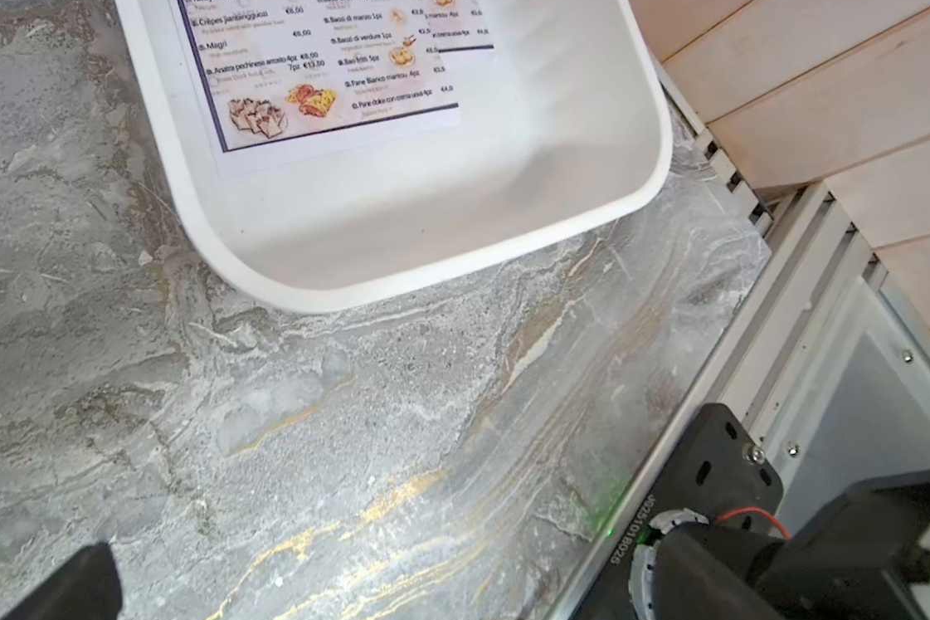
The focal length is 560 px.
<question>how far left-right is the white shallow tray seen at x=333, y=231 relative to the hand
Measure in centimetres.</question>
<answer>Left: 2.5 cm.</answer>
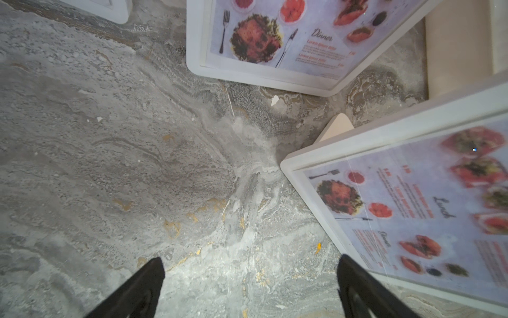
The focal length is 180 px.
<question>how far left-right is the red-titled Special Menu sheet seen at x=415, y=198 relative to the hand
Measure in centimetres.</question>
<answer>Right: 11.2 cm.</answer>
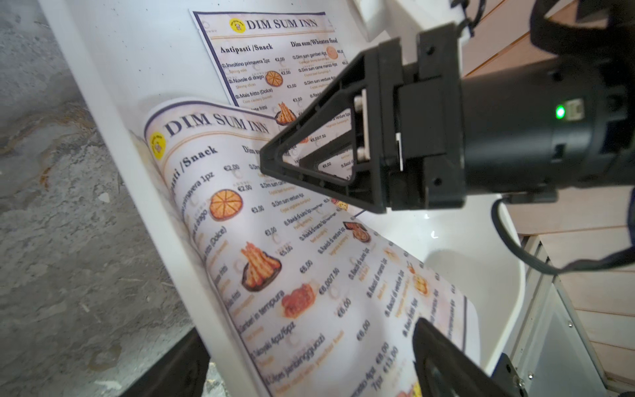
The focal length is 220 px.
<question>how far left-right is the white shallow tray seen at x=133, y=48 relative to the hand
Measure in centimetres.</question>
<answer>Left: 12.1 cm.</answer>
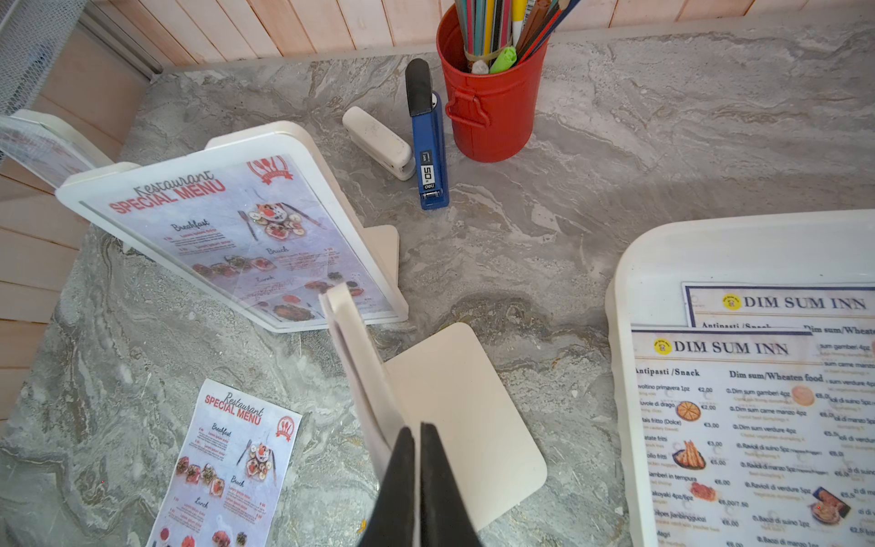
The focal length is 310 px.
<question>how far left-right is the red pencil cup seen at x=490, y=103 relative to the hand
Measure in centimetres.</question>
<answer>Right: 6.1 cm.</answer>
